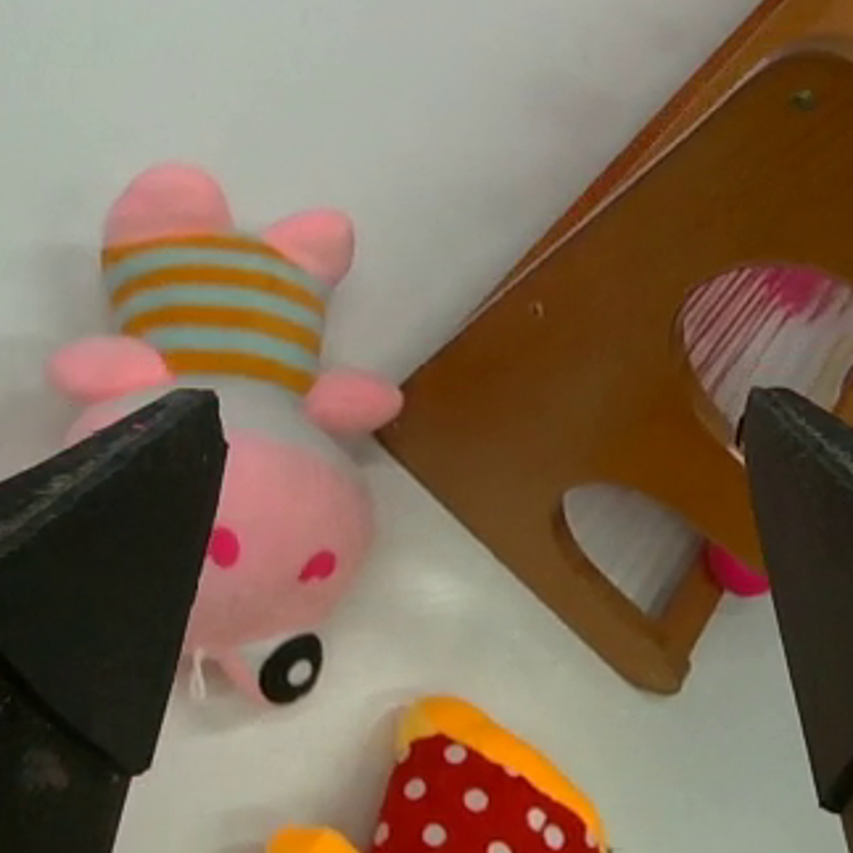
Suppose the picture is reflected across a vertical line. Would the pink stuffed toy at (217,307) then sit to the left or right of the yellow-orange stuffed toy at (481,827)?
Right
In 'from the camera, the pink stuffed toy at (217,307) is on the ___ of the yellow-orange stuffed toy at (481,827)', which option is incorrect, right or left?
Right
